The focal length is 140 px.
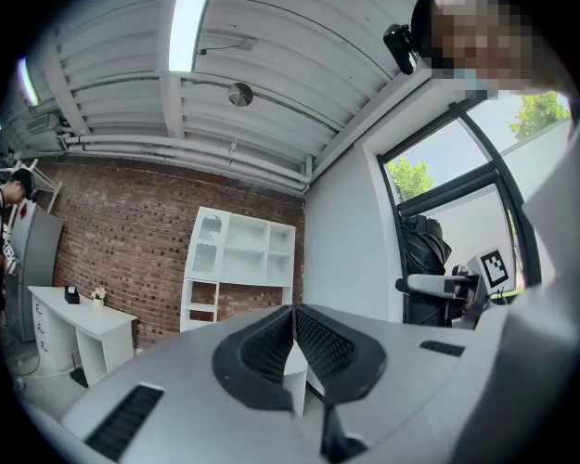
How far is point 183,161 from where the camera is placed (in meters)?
1.344

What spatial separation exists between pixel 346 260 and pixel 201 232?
1313mm

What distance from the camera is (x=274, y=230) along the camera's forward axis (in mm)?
1579

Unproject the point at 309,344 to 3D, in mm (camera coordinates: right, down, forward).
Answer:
(14, 81, 84)

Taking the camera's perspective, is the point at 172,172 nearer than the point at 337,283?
No

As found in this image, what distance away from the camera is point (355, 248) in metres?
1.107

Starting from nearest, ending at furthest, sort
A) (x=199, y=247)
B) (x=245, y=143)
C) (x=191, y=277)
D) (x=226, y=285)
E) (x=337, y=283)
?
(x=191, y=277) → (x=199, y=247) → (x=337, y=283) → (x=226, y=285) → (x=245, y=143)

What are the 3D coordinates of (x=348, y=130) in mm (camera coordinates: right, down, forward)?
(605, -1054, 1199)

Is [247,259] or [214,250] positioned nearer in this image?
[214,250]

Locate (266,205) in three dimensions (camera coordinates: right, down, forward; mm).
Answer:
(-312, -357, 1849)

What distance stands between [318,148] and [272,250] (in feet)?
4.673

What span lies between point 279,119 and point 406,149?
138.2cm

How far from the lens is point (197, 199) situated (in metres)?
1.473

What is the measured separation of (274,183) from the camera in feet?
5.900

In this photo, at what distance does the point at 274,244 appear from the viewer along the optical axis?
1650 millimetres

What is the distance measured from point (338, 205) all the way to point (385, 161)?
2.394 feet

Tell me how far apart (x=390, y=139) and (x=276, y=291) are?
206.2 cm

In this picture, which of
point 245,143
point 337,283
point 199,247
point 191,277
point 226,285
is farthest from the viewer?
point 245,143

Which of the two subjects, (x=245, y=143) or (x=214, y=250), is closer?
(x=214, y=250)

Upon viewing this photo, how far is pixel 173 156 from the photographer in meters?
1.296

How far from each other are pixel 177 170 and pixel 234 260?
1.398 metres

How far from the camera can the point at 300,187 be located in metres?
1.822

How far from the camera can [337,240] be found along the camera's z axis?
1332 mm
